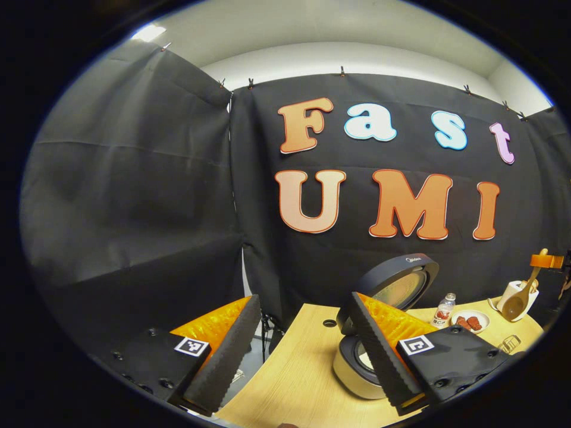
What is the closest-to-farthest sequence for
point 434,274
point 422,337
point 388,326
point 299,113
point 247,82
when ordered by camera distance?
point 422,337 < point 388,326 < point 434,274 < point 299,113 < point 247,82

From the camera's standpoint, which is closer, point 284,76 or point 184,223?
point 184,223

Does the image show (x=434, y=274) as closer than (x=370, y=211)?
Yes

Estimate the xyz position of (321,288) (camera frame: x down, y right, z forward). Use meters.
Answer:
(0.421, 0.173, 0.861)

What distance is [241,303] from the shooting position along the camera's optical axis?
0.417 feet

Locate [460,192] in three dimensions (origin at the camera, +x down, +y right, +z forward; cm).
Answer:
(-11.0, 75.3, 55.5)

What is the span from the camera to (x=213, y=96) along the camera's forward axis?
0.795 m

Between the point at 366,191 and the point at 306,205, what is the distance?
10.69 inches

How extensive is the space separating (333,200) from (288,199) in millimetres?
212

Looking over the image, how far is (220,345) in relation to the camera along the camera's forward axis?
0.238ft

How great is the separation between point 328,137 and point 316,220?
43.6 cm

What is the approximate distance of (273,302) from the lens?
102.5cm

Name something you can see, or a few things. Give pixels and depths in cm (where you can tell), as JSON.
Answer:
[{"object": "small bottle", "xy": [444, 309], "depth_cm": 38.2}, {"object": "rice cooker", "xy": [350, 373]}, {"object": "wooden spoon", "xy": [516, 302]}, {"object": "clear glass", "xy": [506, 343]}]

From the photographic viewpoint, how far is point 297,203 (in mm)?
856

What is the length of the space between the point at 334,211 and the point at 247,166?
515 millimetres

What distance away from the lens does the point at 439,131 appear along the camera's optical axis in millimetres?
570

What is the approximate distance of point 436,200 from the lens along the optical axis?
0.603 m

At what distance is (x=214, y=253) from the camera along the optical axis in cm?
76.7
